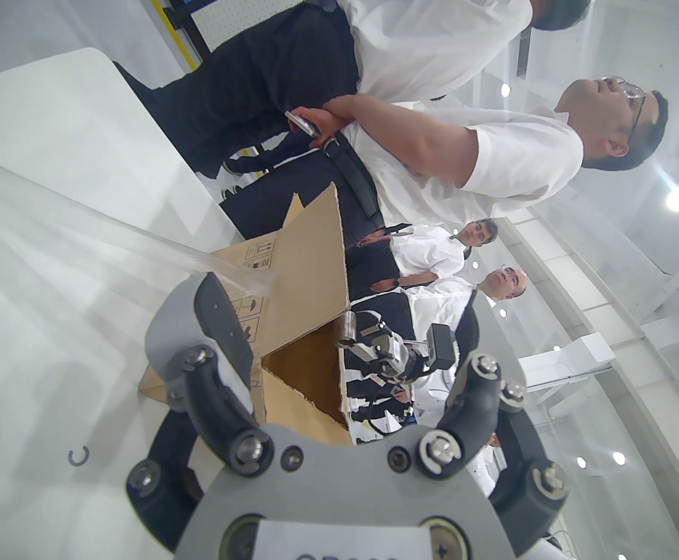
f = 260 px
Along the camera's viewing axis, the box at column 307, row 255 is 30.3 centimetres out.
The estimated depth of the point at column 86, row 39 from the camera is 97.2 centimetres.
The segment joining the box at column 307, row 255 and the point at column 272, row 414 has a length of 17.2 centimetres.
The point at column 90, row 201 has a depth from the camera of 29.2 centimetres.
